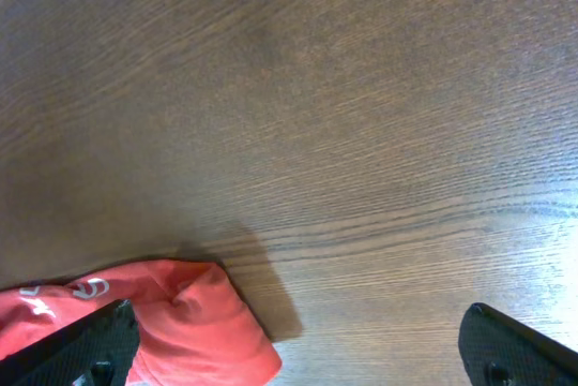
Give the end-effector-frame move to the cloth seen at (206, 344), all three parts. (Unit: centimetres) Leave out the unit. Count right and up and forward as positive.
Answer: (-7.6, -15.8, 13.1)
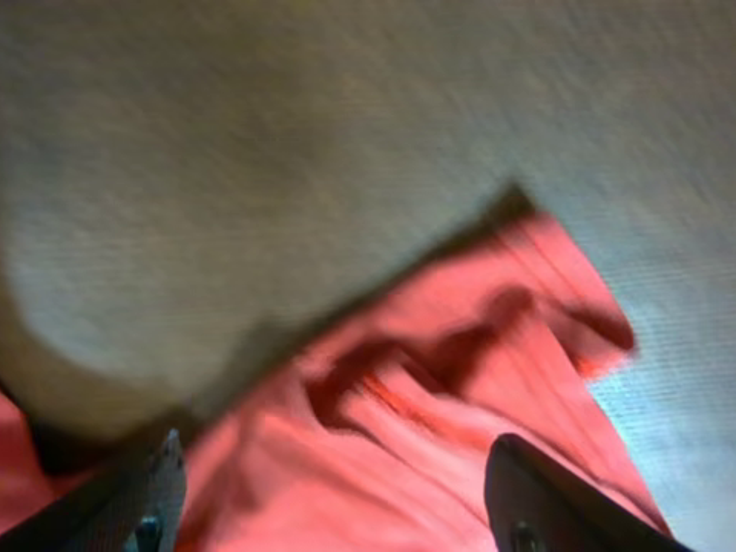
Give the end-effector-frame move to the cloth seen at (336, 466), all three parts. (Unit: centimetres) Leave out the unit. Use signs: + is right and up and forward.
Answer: (0.1, -4.9, 4.5)
